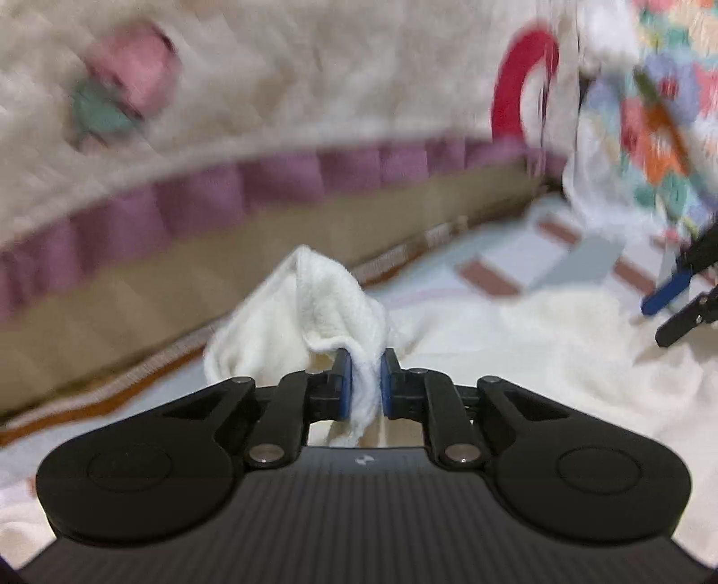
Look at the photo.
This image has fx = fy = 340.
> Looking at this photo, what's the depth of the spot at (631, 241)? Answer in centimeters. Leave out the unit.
42.1
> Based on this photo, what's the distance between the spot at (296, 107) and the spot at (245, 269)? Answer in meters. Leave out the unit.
0.133
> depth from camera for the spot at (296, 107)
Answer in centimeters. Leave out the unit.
21.4
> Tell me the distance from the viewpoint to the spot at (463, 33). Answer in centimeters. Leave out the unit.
25.8
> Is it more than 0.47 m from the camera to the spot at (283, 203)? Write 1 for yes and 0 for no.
0
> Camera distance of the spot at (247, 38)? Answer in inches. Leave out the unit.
6.5
